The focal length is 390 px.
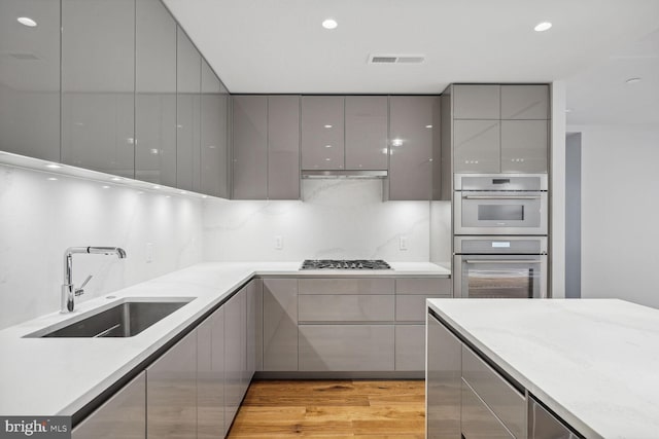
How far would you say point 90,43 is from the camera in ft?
4.43

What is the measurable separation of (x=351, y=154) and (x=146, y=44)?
1.97m

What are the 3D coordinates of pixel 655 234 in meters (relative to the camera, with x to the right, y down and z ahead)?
(4.27, 0.20, 5.07)

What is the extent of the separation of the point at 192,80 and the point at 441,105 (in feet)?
6.97

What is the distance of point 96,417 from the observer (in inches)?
37.9

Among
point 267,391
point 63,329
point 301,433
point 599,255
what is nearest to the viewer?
point 63,329

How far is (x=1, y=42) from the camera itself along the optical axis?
999 millimetres

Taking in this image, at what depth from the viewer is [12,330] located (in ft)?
4.63

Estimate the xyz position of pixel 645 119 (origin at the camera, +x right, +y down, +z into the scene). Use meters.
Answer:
(3.90, -1.23, 4.78)

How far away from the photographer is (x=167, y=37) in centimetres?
204

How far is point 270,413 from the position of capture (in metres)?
2.69

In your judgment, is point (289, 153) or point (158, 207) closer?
point (158, 207)

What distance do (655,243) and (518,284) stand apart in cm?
331

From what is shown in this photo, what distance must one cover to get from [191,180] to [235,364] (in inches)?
48.0

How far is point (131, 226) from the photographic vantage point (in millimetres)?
2389

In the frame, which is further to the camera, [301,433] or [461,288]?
[461,288]

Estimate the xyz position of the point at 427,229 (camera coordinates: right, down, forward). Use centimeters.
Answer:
(96, 10, 379)

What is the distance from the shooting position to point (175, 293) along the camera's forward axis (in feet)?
6.93

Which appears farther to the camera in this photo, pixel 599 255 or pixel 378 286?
pixel 599 255

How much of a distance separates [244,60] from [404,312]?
2288 millimetres

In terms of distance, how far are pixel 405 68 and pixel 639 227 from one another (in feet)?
14.2

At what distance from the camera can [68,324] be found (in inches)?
62.2

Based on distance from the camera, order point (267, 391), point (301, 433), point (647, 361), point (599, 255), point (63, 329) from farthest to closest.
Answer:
point (599, 255)
point (267, 391)
point (301, 433)
point (63, 329)
point (647, 361)
